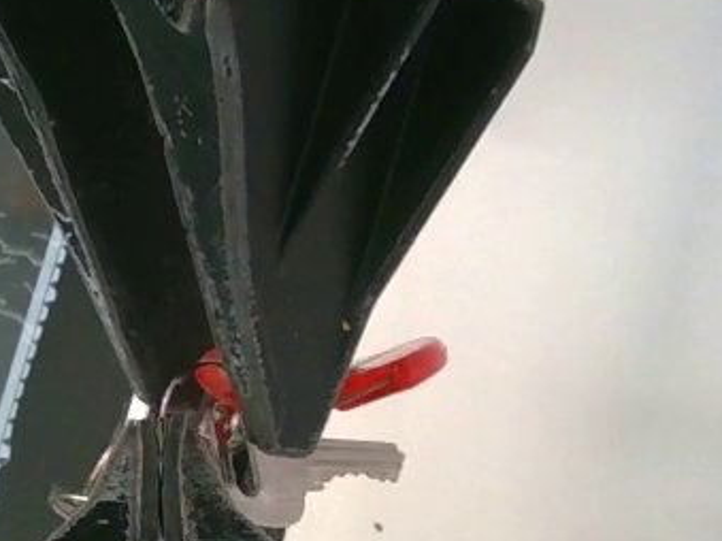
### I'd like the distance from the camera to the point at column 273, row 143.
130 mm

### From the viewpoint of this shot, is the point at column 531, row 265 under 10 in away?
no

